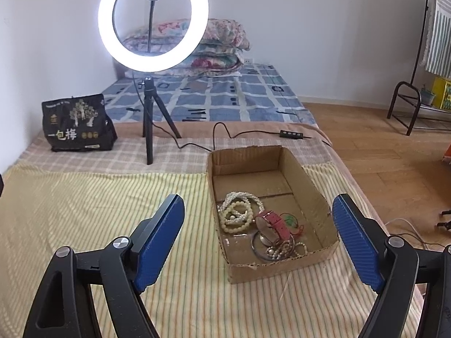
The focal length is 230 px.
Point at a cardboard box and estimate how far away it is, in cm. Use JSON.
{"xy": [267, 172], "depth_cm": 48.8}
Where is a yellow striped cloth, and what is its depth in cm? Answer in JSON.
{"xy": [304, 317], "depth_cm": 22.3}
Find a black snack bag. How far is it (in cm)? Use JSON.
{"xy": [77, 125], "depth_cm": 46.1}
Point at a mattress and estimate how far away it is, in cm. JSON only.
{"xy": [258, 95], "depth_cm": 101.9}
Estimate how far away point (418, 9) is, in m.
1.48
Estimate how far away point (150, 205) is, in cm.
37.6
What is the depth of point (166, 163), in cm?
48.9
